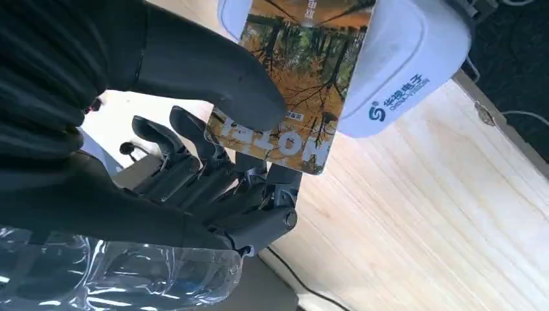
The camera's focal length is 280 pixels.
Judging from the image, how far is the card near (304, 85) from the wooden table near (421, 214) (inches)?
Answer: Looks like 6.5 inches.
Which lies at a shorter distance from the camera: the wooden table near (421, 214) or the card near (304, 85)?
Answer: The card is nearer the lens.
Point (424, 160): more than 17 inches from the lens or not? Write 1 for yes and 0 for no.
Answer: 0
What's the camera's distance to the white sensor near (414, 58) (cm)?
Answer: 12.6 centimetres from the camera.
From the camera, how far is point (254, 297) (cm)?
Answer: It's roughly 43.3 centimetres from the lens.
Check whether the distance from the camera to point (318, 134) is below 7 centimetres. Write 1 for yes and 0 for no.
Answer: 0
